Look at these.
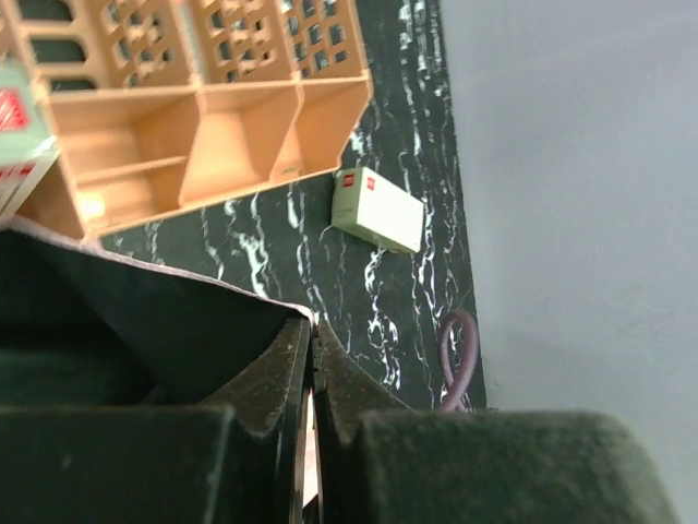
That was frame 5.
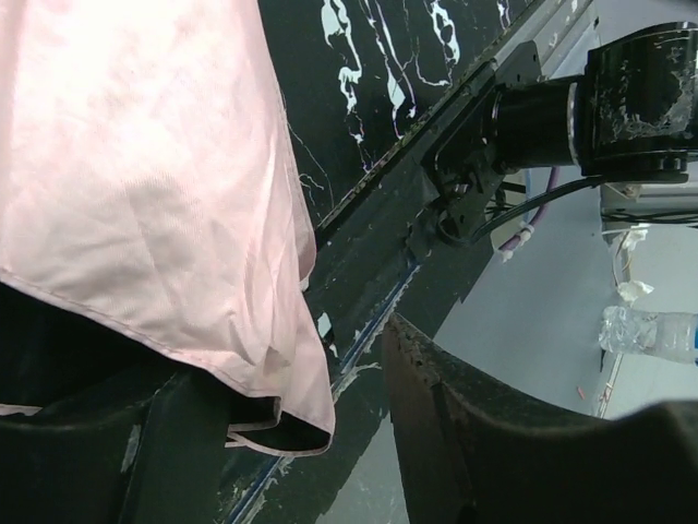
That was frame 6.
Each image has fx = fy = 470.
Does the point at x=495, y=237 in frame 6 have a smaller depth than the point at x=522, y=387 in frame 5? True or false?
true
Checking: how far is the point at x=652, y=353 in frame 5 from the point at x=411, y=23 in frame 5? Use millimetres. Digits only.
507
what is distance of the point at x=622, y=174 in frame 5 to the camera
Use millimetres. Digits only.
588
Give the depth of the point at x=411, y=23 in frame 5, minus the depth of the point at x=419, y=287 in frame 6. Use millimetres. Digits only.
282
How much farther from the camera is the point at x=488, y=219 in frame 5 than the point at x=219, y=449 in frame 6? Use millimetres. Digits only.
573
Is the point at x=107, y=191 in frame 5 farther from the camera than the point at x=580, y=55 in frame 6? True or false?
false
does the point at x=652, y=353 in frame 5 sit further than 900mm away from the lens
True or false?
false
